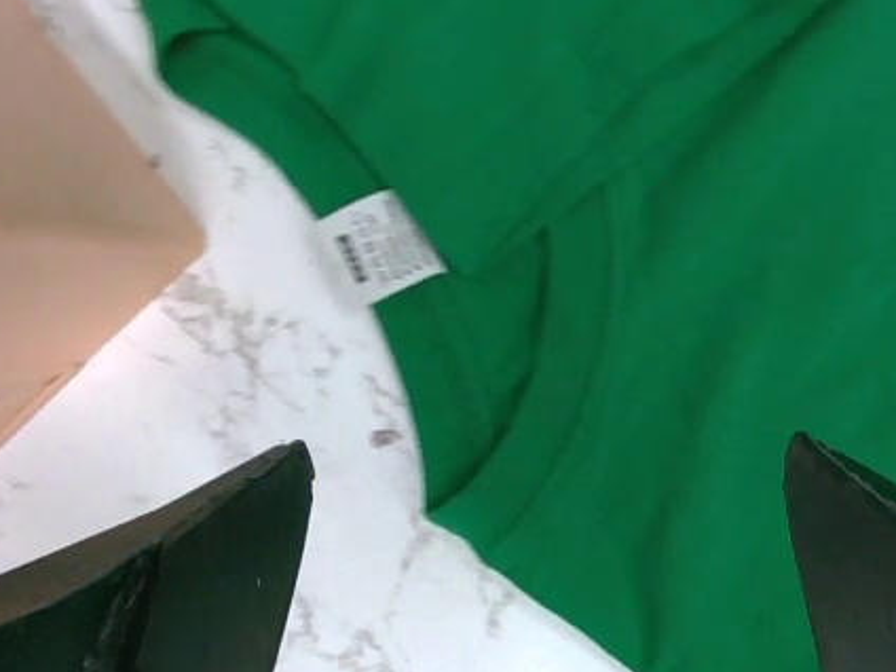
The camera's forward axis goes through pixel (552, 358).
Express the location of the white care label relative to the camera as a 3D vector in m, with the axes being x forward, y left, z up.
(0.255, 0.052, 0.033)
